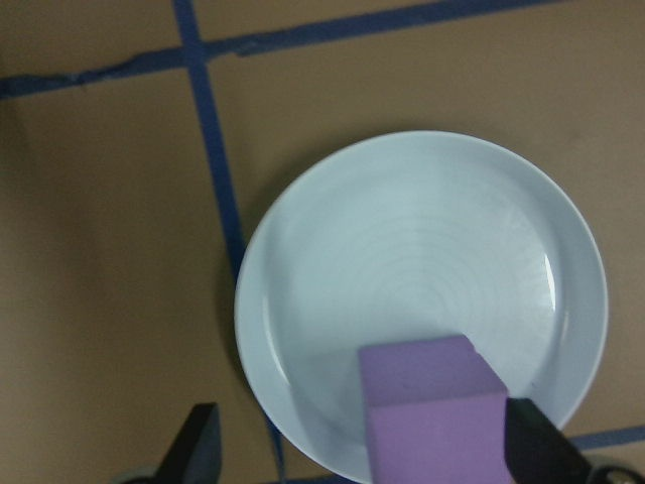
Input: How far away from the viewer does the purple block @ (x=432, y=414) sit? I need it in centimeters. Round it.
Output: Close to 19 cm.
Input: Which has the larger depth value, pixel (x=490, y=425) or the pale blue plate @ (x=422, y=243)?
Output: The pale blue plate @ (x=422, y=243) is the farther one.
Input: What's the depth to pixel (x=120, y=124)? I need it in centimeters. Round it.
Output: I'd say 24 cm.
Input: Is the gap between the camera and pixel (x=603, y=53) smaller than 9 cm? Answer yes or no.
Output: no
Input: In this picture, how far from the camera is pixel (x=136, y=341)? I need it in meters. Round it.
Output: Somewhere near 0.26 m.
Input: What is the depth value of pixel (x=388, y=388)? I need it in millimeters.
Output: 210 mm, roughly.
